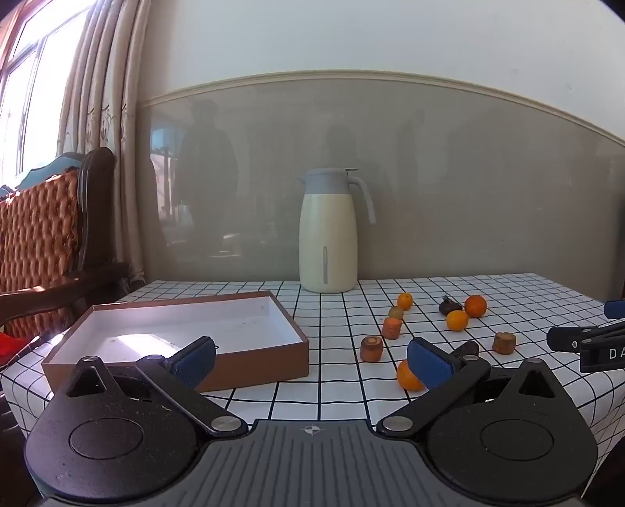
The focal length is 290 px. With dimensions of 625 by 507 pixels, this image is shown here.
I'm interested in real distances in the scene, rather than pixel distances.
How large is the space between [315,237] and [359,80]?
1.515ft

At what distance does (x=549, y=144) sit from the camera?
0.658m

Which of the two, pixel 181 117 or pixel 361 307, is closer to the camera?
pixel 361 307

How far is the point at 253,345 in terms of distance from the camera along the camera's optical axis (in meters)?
0.404

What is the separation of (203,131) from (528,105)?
1017 millimetres

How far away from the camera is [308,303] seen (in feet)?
1.945

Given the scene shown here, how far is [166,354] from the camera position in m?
0.362

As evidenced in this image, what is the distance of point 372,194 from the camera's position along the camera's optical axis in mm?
732

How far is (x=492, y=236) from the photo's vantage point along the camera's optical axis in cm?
73.7

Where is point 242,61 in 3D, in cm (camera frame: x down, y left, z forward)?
(-60.8, 20.4, 67.2)

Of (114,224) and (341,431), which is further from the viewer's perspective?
(114,224)

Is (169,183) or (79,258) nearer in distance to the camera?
(79,258)

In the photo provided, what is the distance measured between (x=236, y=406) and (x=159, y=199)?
0.701 meters

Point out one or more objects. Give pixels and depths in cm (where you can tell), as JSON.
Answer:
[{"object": "shallow brown box", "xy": [254, 361], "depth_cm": 30.4}, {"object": "cream thermos jug", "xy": [328, 234], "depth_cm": 61.6}, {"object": "wooden chair", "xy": [51, 250]}]

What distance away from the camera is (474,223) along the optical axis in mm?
732

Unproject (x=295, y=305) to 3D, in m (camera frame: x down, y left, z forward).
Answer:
(0.070, 0.036, 0.580)

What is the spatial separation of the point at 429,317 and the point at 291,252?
0.409m

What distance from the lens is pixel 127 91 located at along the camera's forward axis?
0.624m
